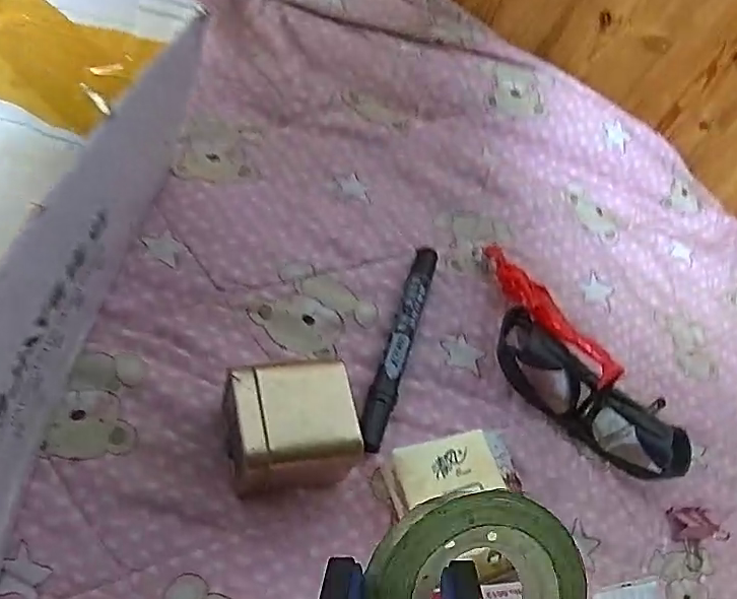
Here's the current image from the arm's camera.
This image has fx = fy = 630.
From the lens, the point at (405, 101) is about 45.5 cm away.
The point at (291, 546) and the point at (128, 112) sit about 20.0 cm from each other.
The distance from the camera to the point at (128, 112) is 22.8 cm.
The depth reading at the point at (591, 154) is 48.1 cm.
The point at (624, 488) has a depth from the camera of 34.0 cm.
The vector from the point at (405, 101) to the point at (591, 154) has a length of 15.7 cm.
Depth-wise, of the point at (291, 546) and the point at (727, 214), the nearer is the point at (291, 546).
